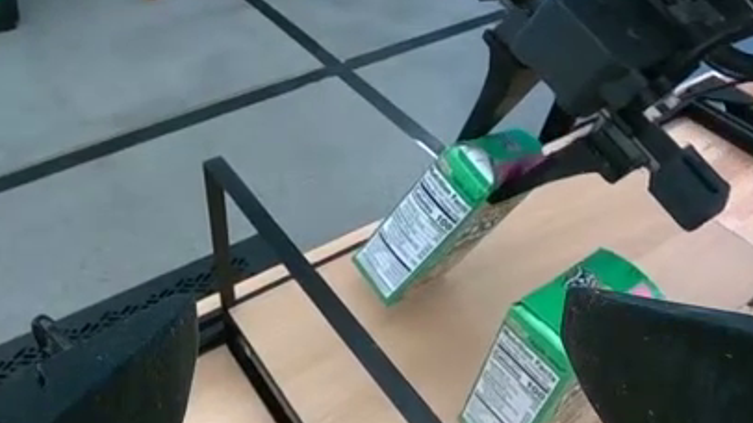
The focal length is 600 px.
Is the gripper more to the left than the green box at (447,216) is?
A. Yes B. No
A
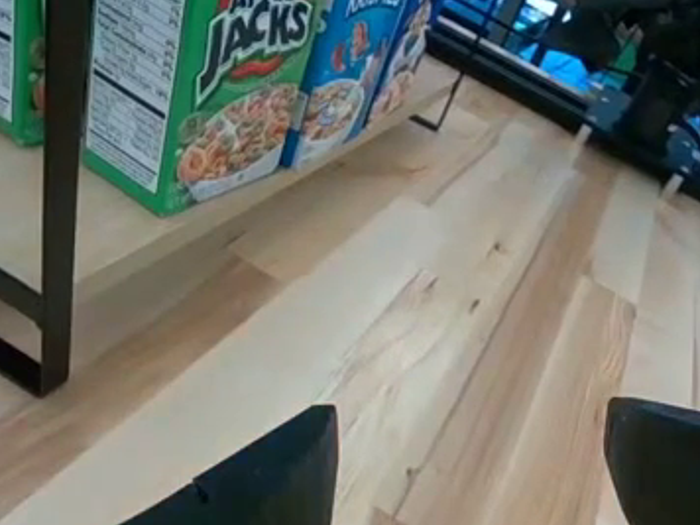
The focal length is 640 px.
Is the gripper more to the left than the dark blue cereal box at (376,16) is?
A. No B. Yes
A
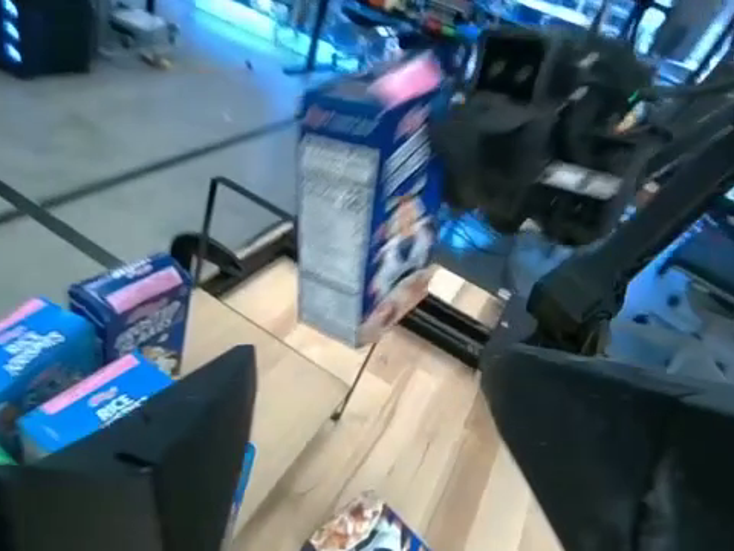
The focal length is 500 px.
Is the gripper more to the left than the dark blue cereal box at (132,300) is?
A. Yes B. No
B
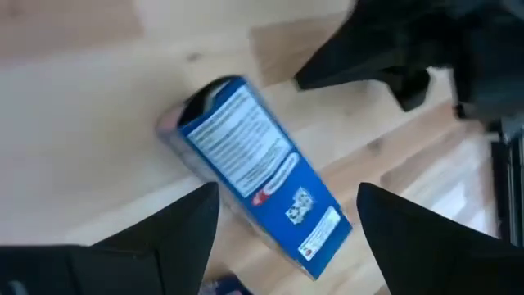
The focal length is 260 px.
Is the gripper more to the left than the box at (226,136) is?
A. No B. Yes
A
